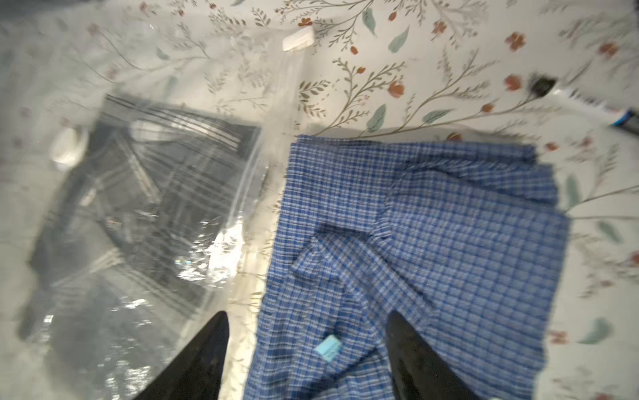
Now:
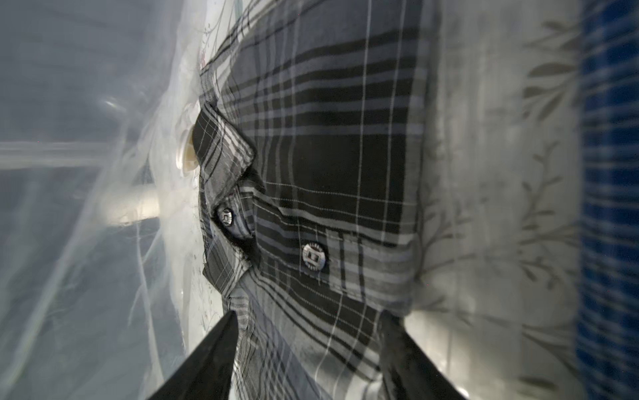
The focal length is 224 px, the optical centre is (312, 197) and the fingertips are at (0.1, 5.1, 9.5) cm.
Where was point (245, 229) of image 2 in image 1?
[129, 237]
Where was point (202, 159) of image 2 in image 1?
[98, 172]
